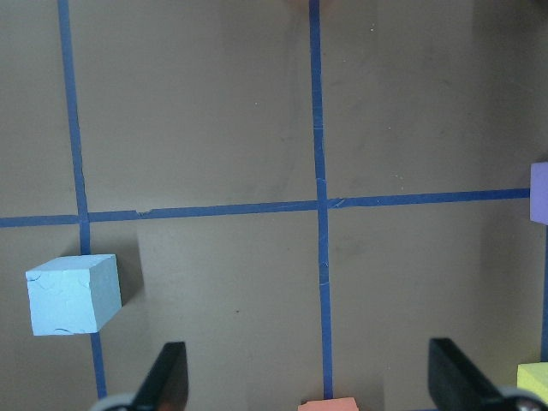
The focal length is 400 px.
Compared with the jaws, the blue block located at (x=73, y=290) is off to the left.
The distance from the camera to the blue block located at (x=73, y=290) is 13.8 in.
